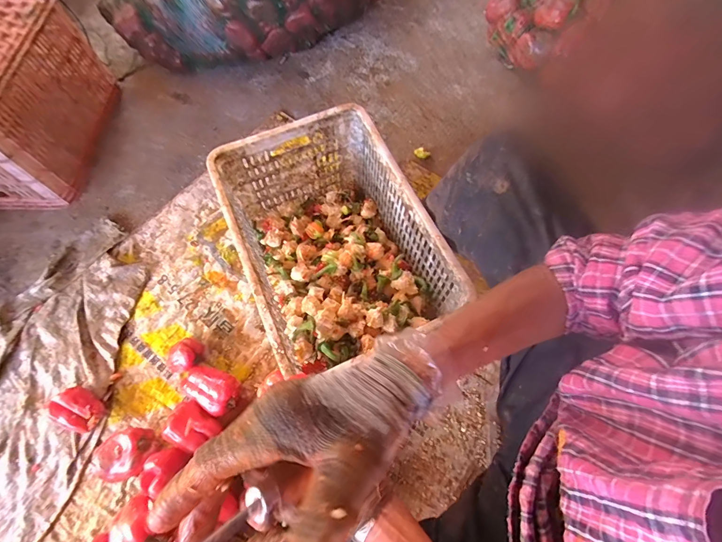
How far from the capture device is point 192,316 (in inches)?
35.39

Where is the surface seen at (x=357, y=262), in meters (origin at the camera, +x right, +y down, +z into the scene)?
(-0.007, -0.018, 0.780)

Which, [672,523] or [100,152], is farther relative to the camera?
[100,152]

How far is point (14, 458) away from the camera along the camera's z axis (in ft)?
2.567

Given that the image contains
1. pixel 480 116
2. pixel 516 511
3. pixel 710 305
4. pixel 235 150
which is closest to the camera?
pixel 710 305

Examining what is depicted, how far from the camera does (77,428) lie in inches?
30.30

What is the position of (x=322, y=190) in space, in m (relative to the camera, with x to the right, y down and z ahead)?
(-0.106, -0.223, 0.994)

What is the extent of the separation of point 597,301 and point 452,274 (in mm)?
362

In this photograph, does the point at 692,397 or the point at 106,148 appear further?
the point at 106,148

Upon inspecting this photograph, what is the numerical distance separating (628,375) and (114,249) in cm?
112.1

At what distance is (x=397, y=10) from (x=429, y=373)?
5.212 feet

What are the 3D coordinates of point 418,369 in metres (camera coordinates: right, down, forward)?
(0.037, 0.063, 0.229)

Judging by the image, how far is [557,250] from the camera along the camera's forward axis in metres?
0.341

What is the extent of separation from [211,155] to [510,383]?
0.684 meters

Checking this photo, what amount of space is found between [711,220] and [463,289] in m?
0.396

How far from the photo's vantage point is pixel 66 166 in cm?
101.9

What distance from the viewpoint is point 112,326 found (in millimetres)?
888

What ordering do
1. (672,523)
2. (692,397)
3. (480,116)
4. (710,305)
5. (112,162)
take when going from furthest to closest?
1. (480,116)
2. (112,162)
3. (710,305)
4. (692,397)
5. (672,523)

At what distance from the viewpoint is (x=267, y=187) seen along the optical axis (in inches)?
34.94

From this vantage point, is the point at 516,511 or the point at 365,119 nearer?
the point at 516,511

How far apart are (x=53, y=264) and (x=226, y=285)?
0.468 meters

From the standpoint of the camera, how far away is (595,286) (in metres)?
0.292

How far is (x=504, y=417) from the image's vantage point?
0.434m
